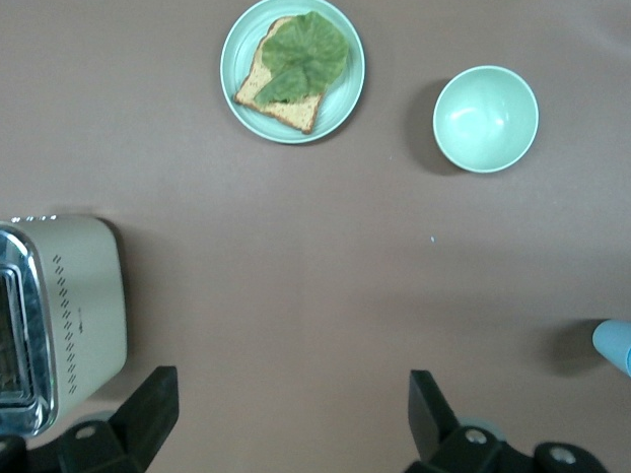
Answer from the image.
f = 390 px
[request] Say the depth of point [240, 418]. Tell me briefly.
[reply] 24.2 inches.
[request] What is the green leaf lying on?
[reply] The green leaf is lying on a slice of bread.
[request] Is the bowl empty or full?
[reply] Empty
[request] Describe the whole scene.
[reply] A plain greyish-brown surface is seen from above, with a toaster at the left, a plate of food at the top and a pale green bowl at the upper right. Part of a light blue object shows at the right edge. Two black gripper fingers reach in from the bottom.
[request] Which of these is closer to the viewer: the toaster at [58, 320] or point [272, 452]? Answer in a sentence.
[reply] It's the toaster at [58, 320].
